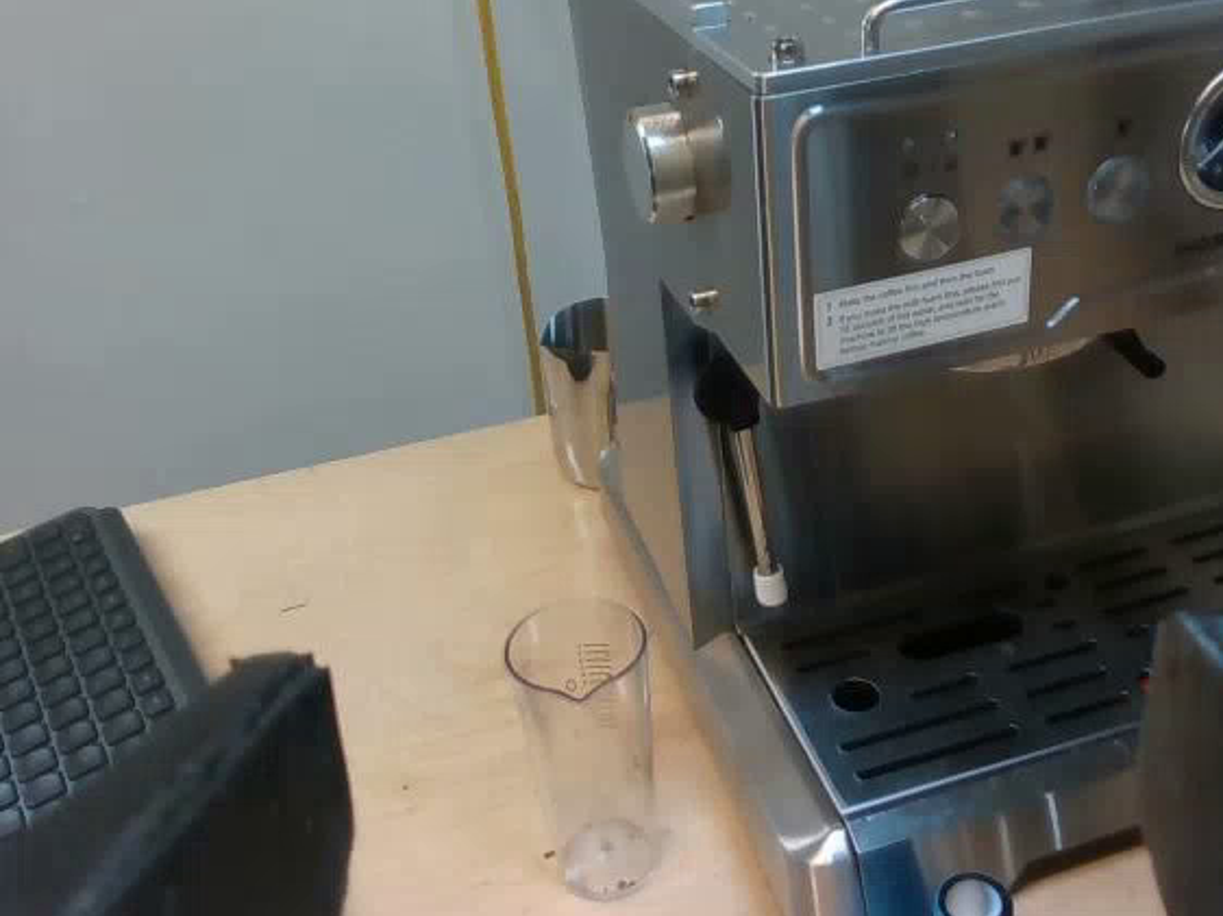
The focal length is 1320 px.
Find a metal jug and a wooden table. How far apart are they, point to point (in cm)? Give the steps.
Metal jug: at (577, 390), depth ≈ 74.5 cm
Wooden table: at (392, 551), depth ≈ 73.3 cm
Offset across the image ≈ 13.5 cm
Depth offset = 74.5 − 73.3 = 1.2 cm
Straight-line distance = √(offset across the image² + depth offset²) = √(13.5² + 1.2²) = 13.6 cm
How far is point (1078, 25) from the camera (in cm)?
36.2
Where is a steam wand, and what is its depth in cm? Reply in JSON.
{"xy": [747, 497], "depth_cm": 52.3}
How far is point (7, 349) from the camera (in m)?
1.042
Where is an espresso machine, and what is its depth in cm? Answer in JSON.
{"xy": [980, 203], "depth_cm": 37.6}
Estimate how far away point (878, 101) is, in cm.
35.1
